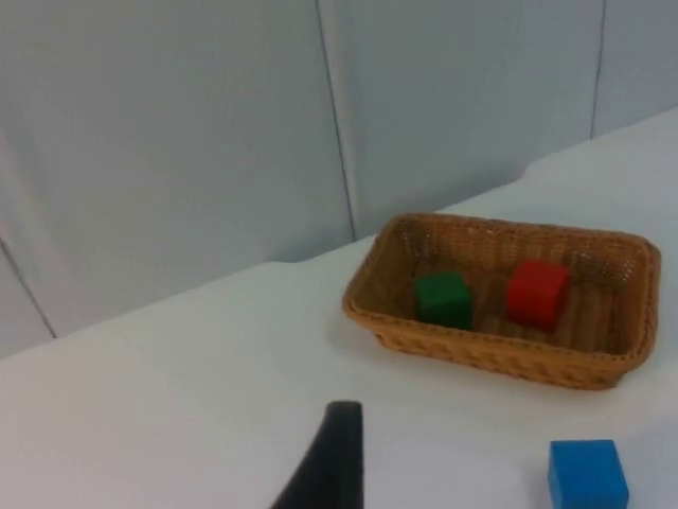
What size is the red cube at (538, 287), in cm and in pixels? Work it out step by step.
Real size ≈ 6.8 cm
Edges: (528, 326), (545, 263)
Apparent size = √((545 - 528)² + (326 - 263)²) = 65 px
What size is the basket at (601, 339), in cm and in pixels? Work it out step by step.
Real size ≈ 29.3 cm
Edges: (349, 284), (655, 316)
Apparent size = √((655 - 349)² + (316 - 284)²) = 308 px
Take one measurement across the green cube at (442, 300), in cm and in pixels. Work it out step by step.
Real size ≈ 5.5 cm
Edges: (416, 300), (471, 300)
Apparent size = 471 - 416 = 55 px
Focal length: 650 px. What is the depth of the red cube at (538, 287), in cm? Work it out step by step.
Distance from the camera = focal length × real size / apparent size = 650 × 6.8 / 65 = 68.0 cm
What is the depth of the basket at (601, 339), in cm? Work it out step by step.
Distance from the camera = focal length × real size / apparent size = 650 × 29.3 / 308 = 61.8 cm
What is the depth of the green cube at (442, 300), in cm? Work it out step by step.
Distance from the camera = focal length × real size / apparent size = 650 × 5.5 / 55 = 65.0 cm
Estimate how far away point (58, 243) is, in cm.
72.0
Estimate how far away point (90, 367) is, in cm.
73.4
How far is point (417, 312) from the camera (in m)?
0.680
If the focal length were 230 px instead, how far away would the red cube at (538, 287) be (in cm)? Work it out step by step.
Distance from the camera = focal length × real size / apparent size = 230 × 6.8 / 65 = 24.1 cm
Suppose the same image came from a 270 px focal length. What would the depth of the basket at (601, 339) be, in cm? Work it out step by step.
Distance from the camera = focal length × real size / apparent size = 270 × 29.3 / 308 = 25.7 cm
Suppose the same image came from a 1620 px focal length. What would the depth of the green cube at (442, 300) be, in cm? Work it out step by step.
Distance from the camera = focal length × real size / apparent size = 1620 × 5.5 / 55 = 162.0 cm
